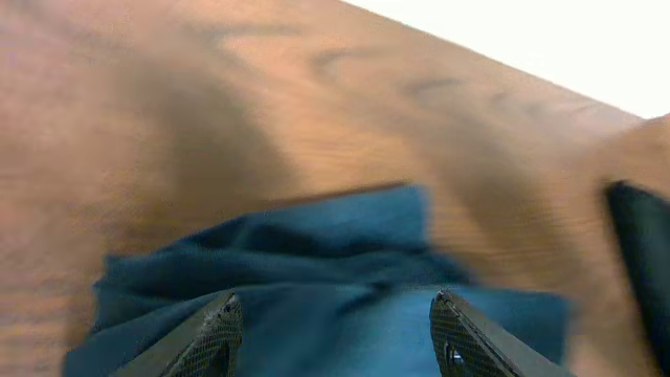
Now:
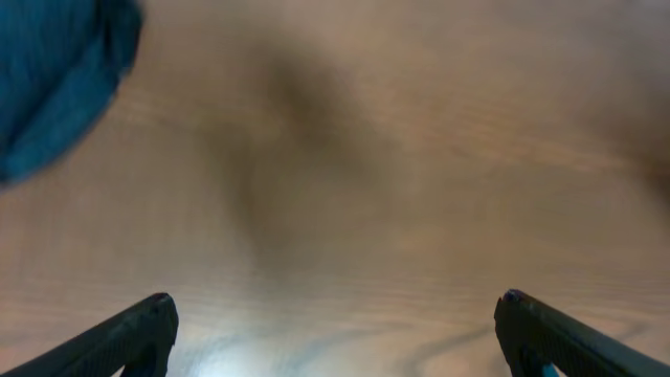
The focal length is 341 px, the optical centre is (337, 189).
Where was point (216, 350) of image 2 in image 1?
out of view
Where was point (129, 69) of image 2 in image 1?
out of view
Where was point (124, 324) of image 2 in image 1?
on the gripper
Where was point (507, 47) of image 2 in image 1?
[372, 171]
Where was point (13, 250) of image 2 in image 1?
out of view
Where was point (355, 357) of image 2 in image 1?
out of view
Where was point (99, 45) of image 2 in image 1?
out of view
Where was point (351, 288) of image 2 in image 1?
out of view
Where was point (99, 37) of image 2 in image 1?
out of view
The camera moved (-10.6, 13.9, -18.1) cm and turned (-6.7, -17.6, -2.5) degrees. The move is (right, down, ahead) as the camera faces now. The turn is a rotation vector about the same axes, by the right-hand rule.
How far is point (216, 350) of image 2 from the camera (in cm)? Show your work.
Same point in image 1: out of view, so can't triangulate
Depth by eye ≈ 28.6 cm
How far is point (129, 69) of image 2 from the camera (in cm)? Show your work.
Same point in image 1: out of view, so can't triangulate
Depth by eye ≈ 32.1 cm
